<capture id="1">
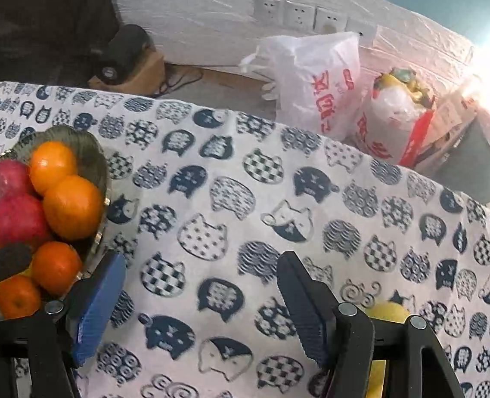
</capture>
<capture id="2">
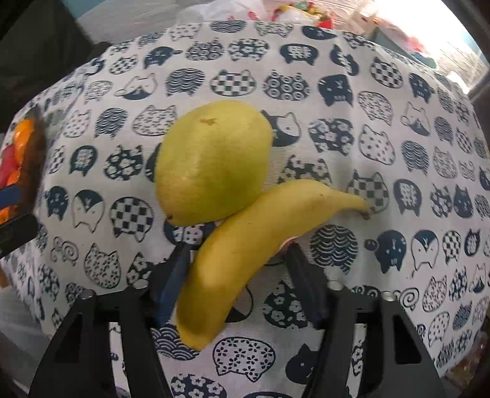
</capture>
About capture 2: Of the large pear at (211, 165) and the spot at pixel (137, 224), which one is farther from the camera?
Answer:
The spot at pixel (137, 224)
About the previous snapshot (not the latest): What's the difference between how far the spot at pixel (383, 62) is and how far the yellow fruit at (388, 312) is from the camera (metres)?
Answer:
0.435 meters
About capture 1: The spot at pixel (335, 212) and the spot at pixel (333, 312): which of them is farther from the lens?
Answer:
The spot at pixel (335, 212)
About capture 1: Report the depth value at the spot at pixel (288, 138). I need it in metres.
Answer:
0.273 meters
